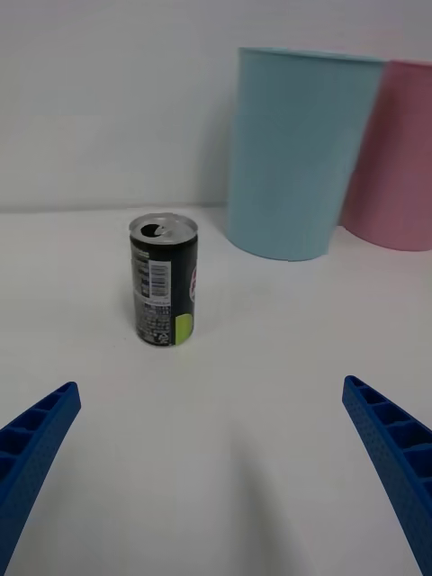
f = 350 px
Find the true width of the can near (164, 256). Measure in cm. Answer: 4.9 cm
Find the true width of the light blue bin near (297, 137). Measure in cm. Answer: 14.3 cm
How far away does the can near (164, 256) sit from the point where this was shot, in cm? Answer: 25.4 cm
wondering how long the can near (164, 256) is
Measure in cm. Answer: 11.1 cm
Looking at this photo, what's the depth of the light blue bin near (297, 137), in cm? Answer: 36.0 cm
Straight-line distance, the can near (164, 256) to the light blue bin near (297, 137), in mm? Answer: 208 mm
